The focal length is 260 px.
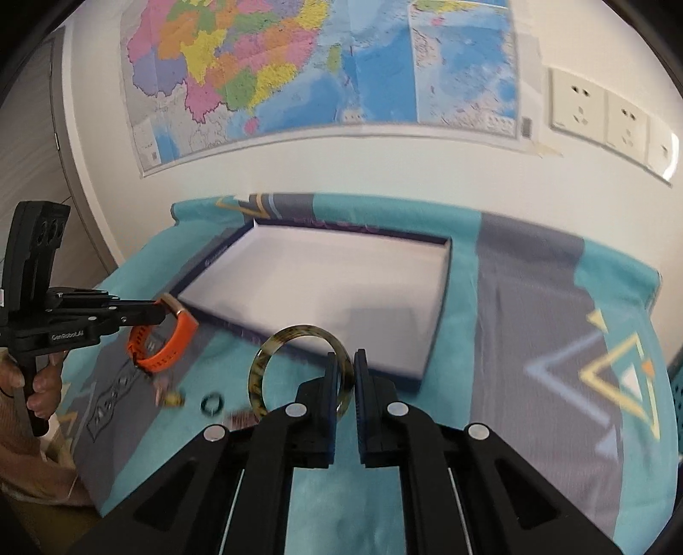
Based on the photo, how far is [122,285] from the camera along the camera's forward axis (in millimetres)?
358

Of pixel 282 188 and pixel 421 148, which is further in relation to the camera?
pixel 282 188

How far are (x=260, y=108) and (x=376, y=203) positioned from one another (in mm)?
256

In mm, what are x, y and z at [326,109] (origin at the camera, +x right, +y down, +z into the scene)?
(-24, -268, 307)

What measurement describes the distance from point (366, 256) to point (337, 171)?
155mm

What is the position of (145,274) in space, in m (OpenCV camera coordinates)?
(-0.359, -0.037, 0.375)

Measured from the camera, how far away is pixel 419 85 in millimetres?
241

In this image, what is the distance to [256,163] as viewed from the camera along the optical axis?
413 mm

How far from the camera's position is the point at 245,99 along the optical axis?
330mm

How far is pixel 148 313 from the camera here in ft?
0.554

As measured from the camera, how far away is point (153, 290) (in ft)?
1.097

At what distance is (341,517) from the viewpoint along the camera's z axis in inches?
4.83

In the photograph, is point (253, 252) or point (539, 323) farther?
point (253, 252)

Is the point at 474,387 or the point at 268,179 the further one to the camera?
the point at 268,179

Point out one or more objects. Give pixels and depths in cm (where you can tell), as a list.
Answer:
- small dark ring (211, 404)
- teal-grey cloth (534, 299): 23.4 cm
- shallow white-lined box (325, 282): 29.4 cm

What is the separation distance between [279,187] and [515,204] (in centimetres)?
38.4

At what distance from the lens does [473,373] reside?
19.1cm

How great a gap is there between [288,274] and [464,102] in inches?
12.34
